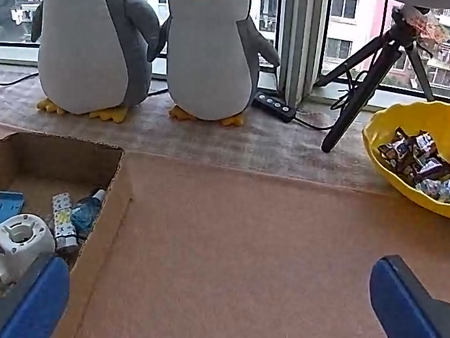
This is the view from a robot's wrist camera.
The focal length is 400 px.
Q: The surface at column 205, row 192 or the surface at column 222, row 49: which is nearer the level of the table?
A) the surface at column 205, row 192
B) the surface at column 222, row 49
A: A
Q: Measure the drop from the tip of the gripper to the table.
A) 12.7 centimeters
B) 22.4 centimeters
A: B
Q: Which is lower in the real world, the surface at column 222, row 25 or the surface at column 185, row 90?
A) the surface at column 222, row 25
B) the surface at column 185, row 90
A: B
